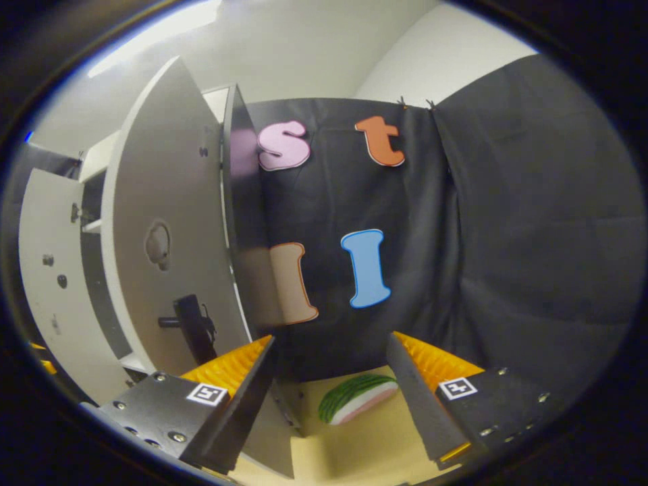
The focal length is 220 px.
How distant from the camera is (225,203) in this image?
1.135 feet

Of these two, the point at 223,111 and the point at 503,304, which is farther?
the point at 503,304

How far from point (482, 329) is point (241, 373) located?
0.955 m

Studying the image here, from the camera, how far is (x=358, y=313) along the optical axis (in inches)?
29.69

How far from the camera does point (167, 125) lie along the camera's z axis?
170 mm

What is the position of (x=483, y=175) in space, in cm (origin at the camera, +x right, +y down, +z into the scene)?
(62.0, -30.3, 63.8)

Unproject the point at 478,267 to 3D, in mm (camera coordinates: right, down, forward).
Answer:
(624, 108, 707)

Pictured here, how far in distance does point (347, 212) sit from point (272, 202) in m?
0.264

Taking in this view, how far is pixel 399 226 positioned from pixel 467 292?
45.2cm

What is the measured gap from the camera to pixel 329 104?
76.9cm

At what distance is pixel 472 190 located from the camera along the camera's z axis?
2.316 ft

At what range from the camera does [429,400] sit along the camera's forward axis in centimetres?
5.9

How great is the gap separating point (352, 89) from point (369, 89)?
0.414 meters

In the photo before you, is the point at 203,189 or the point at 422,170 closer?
the point at 203,189

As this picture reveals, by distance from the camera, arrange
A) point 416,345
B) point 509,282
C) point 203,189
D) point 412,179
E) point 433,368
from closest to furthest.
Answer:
1. point 433,368
2. point 416,345
3. point 203,189
4. point 509,282
5. point 412,179

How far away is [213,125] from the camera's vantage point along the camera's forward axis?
320 millimetres

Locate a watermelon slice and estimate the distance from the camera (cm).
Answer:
[354,399], 48.5 cm

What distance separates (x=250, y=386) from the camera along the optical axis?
0.263ft
